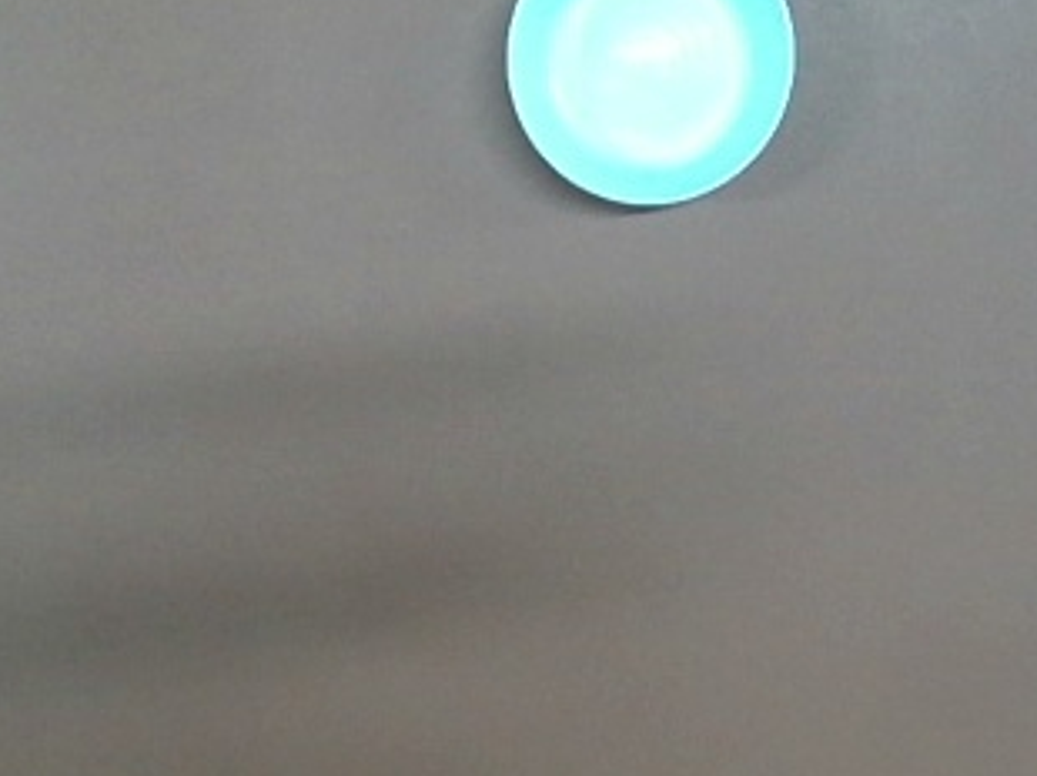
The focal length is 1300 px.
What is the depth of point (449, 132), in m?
0.589
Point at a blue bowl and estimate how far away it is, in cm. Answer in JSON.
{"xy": [647, 25], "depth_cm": 57.3}
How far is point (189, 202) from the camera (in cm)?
59.9
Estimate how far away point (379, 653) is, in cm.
64.7
